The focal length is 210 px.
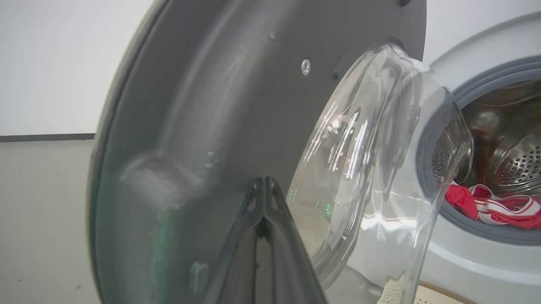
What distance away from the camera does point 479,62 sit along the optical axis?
325 mm

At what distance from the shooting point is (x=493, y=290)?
0.409 meters

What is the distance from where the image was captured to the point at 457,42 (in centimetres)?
32.2

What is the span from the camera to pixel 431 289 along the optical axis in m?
0.479

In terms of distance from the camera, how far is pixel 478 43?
0.317 metres

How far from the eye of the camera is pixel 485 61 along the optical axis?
1.049ft

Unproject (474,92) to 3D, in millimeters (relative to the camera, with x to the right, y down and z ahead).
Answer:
(354, -122, 343)

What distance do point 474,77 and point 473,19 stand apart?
0.304 feet

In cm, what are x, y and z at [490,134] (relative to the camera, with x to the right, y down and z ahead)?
(67.2, -8.7, 60.1)

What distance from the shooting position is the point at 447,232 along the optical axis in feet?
1.464

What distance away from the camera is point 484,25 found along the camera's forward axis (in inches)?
11.67

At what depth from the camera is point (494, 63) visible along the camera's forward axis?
1.032ft

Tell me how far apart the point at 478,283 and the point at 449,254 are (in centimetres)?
7.9

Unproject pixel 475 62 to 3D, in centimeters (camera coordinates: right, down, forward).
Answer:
(34.4, -17.0, 32.8)

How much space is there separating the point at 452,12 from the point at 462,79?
0.111m
